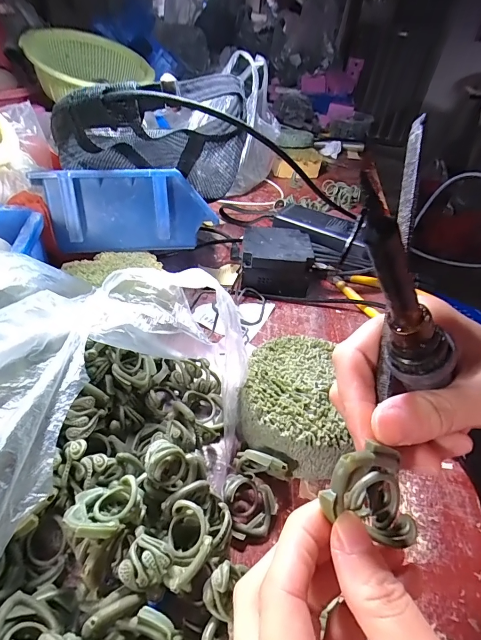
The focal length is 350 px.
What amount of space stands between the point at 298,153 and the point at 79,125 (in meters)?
0.49

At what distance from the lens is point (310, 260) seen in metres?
0.39

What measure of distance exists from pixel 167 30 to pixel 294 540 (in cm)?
119.7

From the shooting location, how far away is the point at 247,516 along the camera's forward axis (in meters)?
0.23

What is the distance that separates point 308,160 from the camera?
2.256ft

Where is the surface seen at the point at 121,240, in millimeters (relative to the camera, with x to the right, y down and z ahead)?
(-125, -84, 372)

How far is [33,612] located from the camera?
167 mm

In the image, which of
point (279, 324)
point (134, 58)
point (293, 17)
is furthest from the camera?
point (293, 17)

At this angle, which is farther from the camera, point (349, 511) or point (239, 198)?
point (239, 198)

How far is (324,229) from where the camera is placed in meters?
0.44

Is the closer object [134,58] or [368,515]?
[368,515]

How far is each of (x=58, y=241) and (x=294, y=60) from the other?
990 mm

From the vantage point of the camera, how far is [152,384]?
0.27 meters

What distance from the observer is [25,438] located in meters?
0.15

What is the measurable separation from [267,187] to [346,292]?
0.33 metres

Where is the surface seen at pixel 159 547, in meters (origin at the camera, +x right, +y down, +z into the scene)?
(-0.041, 0.114, 0.178)

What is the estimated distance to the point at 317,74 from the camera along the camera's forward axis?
1.02 m

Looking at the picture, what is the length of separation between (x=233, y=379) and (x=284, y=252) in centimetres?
19.0

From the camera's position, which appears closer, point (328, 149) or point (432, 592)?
point (432, 592)

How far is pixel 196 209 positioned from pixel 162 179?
0.04m

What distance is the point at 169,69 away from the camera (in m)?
0.78

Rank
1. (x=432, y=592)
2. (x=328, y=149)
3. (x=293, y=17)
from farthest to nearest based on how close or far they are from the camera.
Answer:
(x=293, y=17) → (x=328, y=149) → (x=432, y=592)

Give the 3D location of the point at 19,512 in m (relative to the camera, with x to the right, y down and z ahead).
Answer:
(-0.088, 0.077, 0.142)
